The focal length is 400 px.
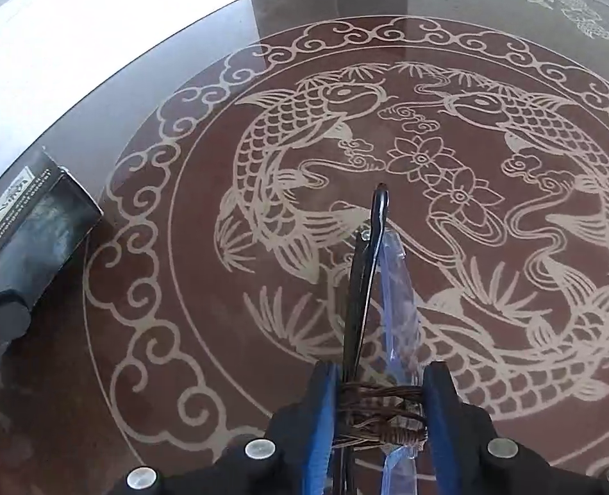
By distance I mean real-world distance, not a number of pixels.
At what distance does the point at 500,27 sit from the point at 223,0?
244 millimetres

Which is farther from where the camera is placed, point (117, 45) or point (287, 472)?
point (117, 45)

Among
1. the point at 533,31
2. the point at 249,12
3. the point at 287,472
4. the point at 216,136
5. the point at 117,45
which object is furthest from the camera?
the point at 249,12

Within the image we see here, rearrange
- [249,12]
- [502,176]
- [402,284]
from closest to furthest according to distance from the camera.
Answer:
[402,284]
[502,176]
[249,12]

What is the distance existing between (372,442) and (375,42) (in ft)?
0.78

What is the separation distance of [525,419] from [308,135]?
6.29 inches

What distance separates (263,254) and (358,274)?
0.04m

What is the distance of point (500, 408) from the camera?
112 mm

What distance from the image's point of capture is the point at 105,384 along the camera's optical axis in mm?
143

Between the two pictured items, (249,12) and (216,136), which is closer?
(216,136)

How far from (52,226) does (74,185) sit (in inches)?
0.82

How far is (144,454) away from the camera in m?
0.12

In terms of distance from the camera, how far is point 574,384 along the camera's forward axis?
0.11 metres

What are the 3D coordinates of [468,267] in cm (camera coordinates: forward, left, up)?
(14.1, -6.2, -0.7)

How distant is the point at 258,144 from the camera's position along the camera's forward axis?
19.7 centimetres

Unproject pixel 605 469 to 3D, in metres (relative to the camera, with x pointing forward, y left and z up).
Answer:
(0.090, -0.100, -0.076)

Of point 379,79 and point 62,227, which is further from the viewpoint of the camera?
point 379,79

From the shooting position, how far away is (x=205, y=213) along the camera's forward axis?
0.586 ft

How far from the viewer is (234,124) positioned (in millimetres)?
210

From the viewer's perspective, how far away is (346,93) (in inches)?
8.22

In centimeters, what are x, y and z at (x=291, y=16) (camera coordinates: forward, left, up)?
(27.8, 1.8, 18.4)

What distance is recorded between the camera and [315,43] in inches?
9.73
